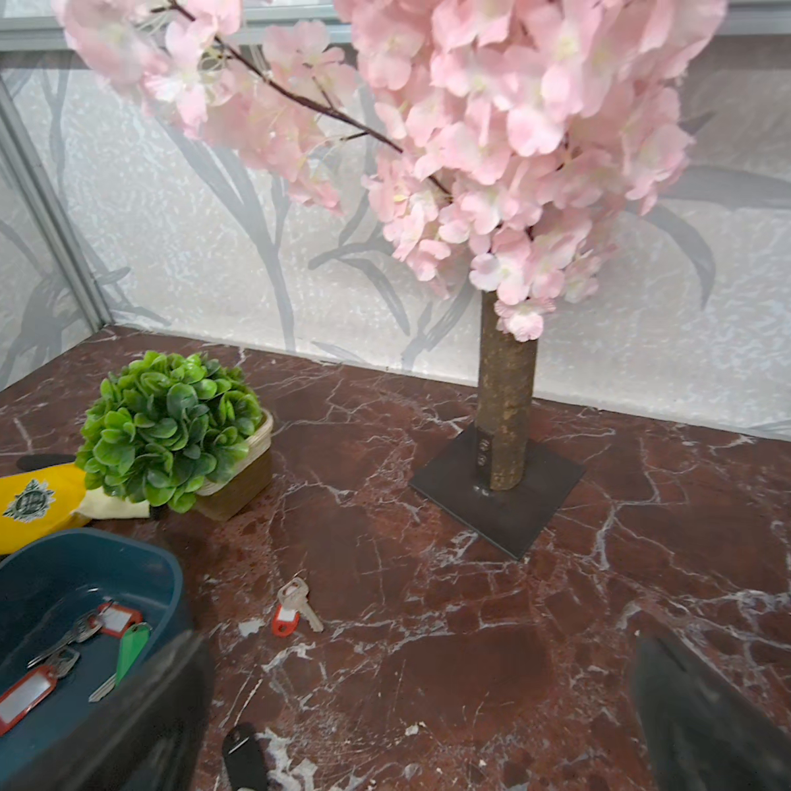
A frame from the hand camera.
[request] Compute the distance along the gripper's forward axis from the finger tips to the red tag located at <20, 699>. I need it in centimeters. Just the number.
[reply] 14
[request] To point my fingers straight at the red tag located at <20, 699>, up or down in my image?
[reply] down
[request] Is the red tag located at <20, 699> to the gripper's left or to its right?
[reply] left
